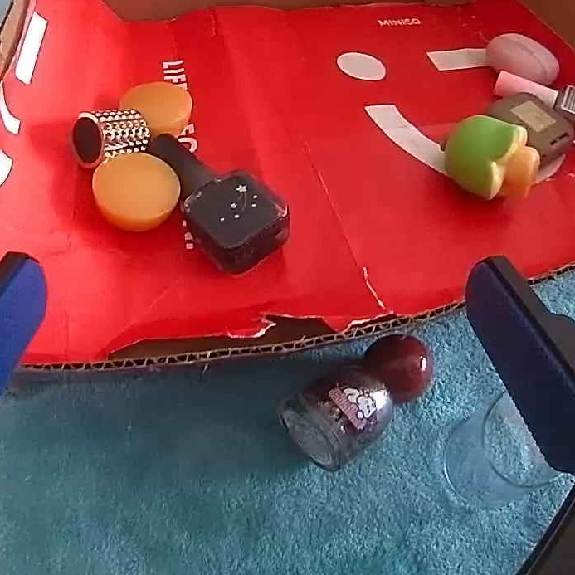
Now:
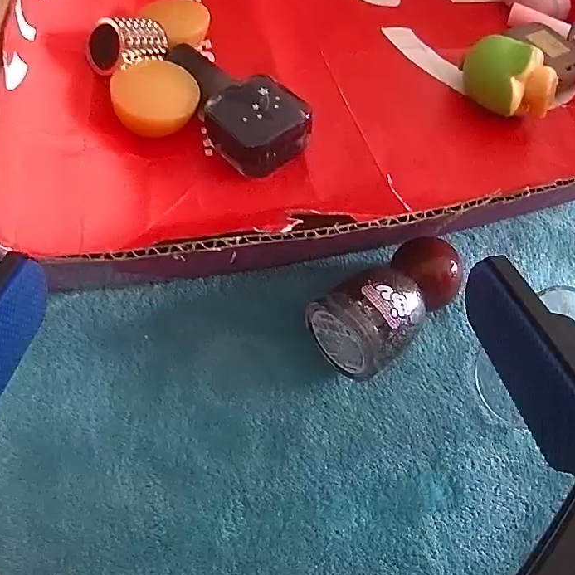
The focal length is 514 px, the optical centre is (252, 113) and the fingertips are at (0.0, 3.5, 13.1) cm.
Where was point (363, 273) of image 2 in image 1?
[333, 373]
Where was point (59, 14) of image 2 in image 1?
[43, 103]
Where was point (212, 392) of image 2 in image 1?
[191, 479]
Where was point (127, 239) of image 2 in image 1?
[108, 338]
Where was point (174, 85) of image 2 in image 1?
[155, 180]
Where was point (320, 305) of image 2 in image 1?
[289, 406]
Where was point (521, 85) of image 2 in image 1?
[501, 169]
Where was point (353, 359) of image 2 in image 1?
[321, 453]
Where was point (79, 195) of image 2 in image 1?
[62, 295]
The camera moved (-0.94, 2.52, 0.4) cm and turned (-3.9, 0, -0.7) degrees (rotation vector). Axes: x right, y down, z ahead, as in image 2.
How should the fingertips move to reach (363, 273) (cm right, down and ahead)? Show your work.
Same point in image 1: (333, 373)
Lens distortion: too large to triangulate
Depth by eye ≈ 15.0 cm
Right of the camera ≈ 3.4 cm
Down from the camera ≈ 4.9 cm
From the fingertips = (right, down, depth) - fingertips = (3.4, 4.9, 15.0) - (0.0, 3.5, 13.1) = (3.4, 1.4, 1.9) cm
If I closed now, would that point be between the fingertips? no
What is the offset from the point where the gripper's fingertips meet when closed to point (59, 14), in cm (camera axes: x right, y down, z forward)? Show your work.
Same point in image 1: (43, 103)
Lens distortion: too large to triangulate
Depth by eye ≈ 23.3 cm
Right of the camera ≈ -9.4 cm
Down from the camera ≈ -4.8 cm
From the fingertips = (right, down, depth) - fingertips = (-9.4, -4.8, 23.3) - (0.0, 3.5, 13.1) = (-9.4, -8.3, 10.2) cm
If I closed now, would that point be between the fingertips? no
